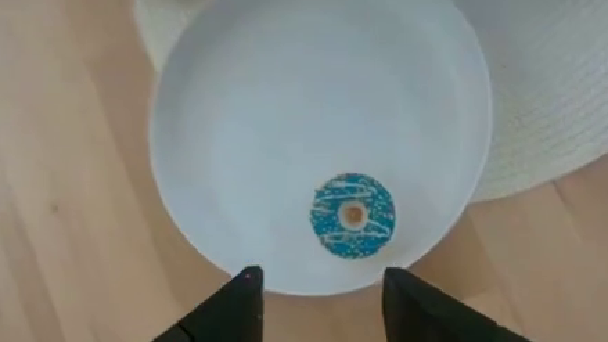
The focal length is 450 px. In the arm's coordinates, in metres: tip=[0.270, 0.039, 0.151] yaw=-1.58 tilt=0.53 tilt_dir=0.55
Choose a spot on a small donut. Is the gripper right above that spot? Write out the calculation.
Small donut: pixel (355, 216)
Where the gripper would land: (385, 272)
Gap right in the image ≈ -0.013 m
Gap up in the image ≈ 0.030 m
Image right, in the arm's axes = (cos(yaw), sin(yaw)) = (cos(-1.58), sin(-1.58)) = (-0.009, -1.000)
Image up, in the arm's axes = (-sin(yaw), cos(yaw)) = (1.000, -0.009)
Move = gap right × image right + gap up × image up = -0.013 × (-0.009, -1.000) + 0.030 × (1.000, -0.009) = (0.030, 0.013) m
Goal = tip + move = (0.270, 0.039) + (0.030, 0.013) = (0.300, 0.052) m
Length of the move = √(0.030² + 0.013²) = 0.033 m
Lined up (within 0.02 m)? 0.033 ≥ 0.02, so no
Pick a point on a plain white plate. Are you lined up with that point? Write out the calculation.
Plain white plate: pixel (258, 123)
Where the gripper would land: (385, 272)
Gap right in the image ≈ -0.076 m
Gap up in the image ≈ 0.091 m
Image right, in the arm's axes = (cos(yaw), sin(yaw)) = (cos(-1.58), sin(-1.58)) = (-0.009, -1.000)
Image up, in the arm's axes = (-sin(yaw), cos(yaw)) = (1.000, -0.009)
Move = gap right × image right + gap up × image up = -0.076 × (-0.009, -1.000) + 0.091 × (1.000, -0.009) = (0.092, 0.075) m
Goal = tip + move = (0.270, 0.039) + (0.092, 0.075) = (0.362, 0.114) m
Length of the move = √(0.092² + 0.075²) = 0.119 m
Lined up (within 0.02 m)? 0.119 ≥ 0.02, so no
